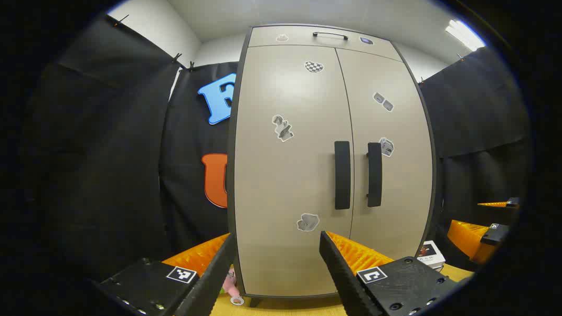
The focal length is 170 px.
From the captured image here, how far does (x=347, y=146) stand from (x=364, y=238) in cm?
23.8

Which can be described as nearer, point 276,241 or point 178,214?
point 276,241

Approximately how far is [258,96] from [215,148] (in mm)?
491

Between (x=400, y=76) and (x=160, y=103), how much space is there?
0.96m

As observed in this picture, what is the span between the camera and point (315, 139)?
12.88 inches

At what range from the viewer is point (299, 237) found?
0.31m

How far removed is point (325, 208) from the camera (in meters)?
0.31

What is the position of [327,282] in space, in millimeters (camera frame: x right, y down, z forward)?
(112, 344, 292)

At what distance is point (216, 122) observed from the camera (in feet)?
2.50

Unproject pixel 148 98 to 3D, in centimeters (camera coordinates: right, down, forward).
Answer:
(-60.7, -31.2, 54.6)

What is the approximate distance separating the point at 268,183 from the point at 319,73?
30.9 cm

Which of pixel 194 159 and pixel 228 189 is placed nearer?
pixel 228 189

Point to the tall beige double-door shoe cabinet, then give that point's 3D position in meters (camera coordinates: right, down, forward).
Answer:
(315, 191), at (0.068, 0.074, 0.316)

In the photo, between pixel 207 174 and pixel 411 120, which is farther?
pixel 207 174

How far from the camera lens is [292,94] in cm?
33.7

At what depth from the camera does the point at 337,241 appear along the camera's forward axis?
4.74 inches

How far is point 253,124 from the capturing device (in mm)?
329

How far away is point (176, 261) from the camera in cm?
7.4
